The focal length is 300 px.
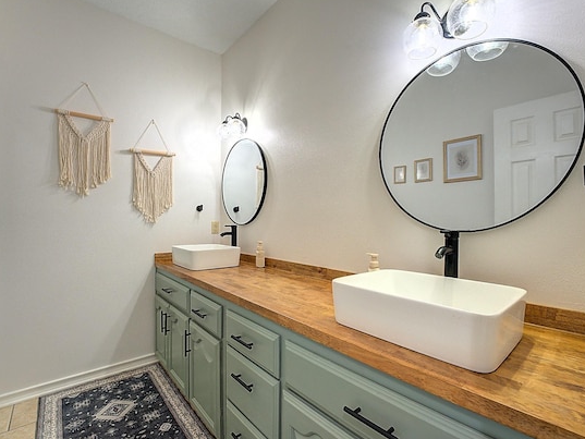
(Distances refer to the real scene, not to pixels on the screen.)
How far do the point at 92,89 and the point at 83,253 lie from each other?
1.16m

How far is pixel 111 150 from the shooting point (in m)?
2.25

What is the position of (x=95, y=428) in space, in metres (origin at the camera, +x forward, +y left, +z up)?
(1.70, 1.09, -1.16)

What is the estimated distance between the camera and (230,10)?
2.21 m

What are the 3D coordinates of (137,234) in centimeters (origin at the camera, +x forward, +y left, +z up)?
(237, 120, -12)

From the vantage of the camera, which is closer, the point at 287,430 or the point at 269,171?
the point at 287,430

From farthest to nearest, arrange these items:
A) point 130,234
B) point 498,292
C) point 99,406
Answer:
point 130,234
point 99,406
point 498,292

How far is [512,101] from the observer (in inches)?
39.9

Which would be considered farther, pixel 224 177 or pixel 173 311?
pixel 224 177

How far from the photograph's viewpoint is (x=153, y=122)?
7.97 ft

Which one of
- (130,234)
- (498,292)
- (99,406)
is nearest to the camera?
(498,292)

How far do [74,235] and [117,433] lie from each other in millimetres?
1279

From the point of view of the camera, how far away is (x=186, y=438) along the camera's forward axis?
1.62m

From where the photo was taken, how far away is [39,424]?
5.74 feet

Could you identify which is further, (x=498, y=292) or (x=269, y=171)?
(x=269, y=171)

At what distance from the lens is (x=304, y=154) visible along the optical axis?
1.88 metres

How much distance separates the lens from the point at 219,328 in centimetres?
147

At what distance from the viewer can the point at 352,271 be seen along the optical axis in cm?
157

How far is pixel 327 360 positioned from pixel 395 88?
1196 millimetres

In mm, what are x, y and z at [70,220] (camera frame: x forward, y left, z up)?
(2119, 1526, -8)

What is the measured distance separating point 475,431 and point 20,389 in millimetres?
2586

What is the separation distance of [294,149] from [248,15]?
3.85 feet

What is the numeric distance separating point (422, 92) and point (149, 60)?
2.18 meters
